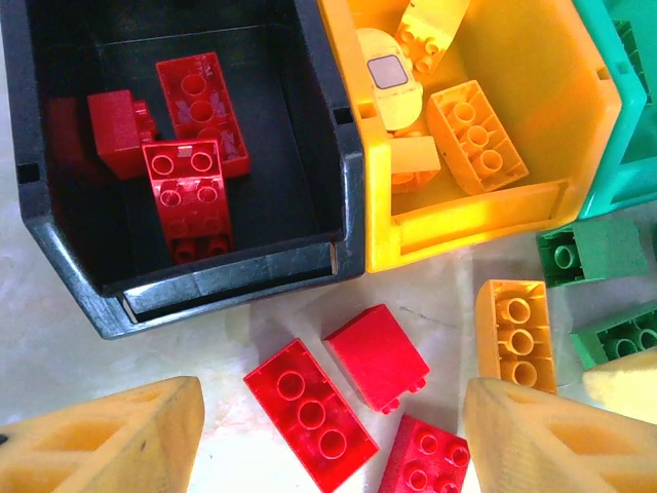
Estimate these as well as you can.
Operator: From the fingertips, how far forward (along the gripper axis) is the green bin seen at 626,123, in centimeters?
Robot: 12.2
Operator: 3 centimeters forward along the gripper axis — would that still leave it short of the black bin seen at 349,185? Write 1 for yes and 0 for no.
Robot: 1
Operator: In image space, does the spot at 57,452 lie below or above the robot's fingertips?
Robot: below
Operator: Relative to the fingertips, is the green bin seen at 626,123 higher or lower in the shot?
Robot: higher
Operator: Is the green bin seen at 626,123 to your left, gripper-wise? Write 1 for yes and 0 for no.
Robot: 0
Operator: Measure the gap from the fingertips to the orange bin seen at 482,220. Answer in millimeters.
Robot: 136
